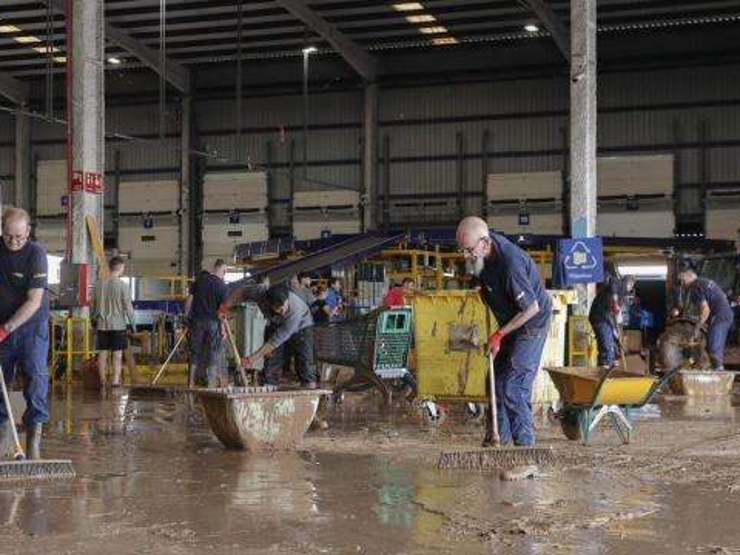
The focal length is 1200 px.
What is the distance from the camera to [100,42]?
1993cm

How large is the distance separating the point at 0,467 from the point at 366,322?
4728mm

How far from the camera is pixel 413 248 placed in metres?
22.0

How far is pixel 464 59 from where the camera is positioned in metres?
32.7

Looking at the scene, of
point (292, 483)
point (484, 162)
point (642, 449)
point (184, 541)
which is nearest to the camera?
point (184, 541)

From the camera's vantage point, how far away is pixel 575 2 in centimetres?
1869

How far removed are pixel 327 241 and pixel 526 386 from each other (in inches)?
656

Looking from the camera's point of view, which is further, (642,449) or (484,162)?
(484,162)

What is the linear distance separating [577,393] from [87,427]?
454 cm

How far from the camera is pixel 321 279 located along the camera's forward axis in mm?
21842

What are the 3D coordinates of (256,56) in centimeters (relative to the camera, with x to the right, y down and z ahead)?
(-314, -613, 3317)

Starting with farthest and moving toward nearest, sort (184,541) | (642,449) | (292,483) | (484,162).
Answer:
(484,162) → (642,449) → (292,483) → (184,541)

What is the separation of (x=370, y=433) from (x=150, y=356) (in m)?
11.4

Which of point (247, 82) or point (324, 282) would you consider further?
point (247, 82)

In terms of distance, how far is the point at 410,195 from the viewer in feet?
108

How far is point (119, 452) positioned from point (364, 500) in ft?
9.83

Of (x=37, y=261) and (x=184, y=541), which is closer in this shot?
(x=184, y=541)

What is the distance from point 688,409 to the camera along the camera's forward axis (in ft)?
43.9

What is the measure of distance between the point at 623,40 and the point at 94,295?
19374 mm

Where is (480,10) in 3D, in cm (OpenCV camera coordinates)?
(268, -652, 2932)

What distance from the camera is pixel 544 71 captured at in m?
31.6

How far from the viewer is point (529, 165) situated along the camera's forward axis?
1260 inches

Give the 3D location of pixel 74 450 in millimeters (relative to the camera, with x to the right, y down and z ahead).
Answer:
(-2262, 1329, 9127)
